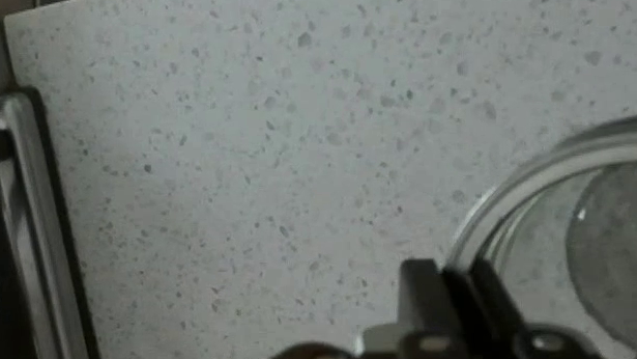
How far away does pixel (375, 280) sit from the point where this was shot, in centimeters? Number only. 26.0
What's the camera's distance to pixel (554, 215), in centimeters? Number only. 22.5
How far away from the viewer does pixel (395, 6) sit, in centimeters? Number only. 23.8
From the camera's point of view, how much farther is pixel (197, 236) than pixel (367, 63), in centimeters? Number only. 4.9
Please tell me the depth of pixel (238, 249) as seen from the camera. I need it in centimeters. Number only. 28.7
